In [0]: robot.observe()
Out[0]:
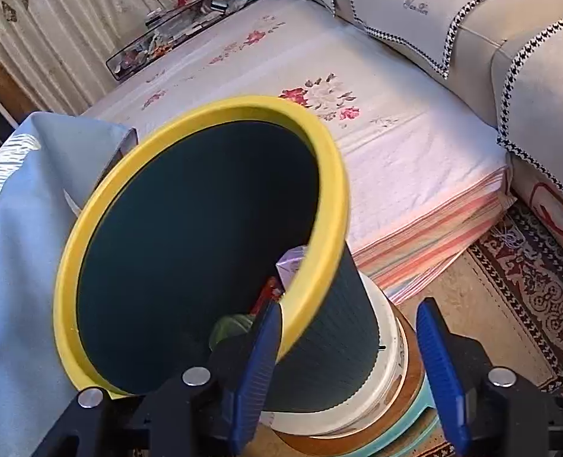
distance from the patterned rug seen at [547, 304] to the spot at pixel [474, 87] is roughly 20.4 in
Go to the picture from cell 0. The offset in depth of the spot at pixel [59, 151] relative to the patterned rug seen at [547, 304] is -10.2 in.
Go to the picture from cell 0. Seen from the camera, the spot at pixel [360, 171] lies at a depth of 32.2 in.
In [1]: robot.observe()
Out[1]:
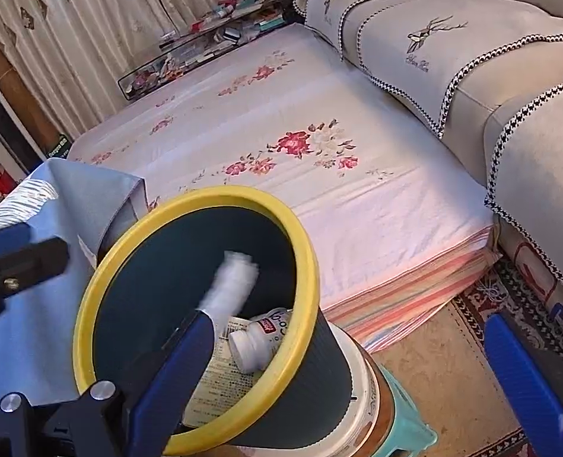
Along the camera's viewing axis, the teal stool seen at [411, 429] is 20.3 in out.
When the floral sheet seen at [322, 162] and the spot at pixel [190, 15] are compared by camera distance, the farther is the spot at pixel [190, 15].
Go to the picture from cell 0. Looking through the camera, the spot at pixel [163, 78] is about 70.5 in away.
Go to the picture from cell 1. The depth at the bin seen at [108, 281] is 13.0 in.
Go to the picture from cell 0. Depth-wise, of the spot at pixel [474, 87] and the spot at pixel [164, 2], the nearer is the spot at pixel [474, 87].
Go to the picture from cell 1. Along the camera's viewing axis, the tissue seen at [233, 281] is 11.7 in out.
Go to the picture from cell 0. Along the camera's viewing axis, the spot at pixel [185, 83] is 62.9 in out.
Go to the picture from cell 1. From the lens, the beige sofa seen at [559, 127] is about 18.4 in away.
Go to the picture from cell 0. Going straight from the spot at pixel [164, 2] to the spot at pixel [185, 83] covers 49.9 in.
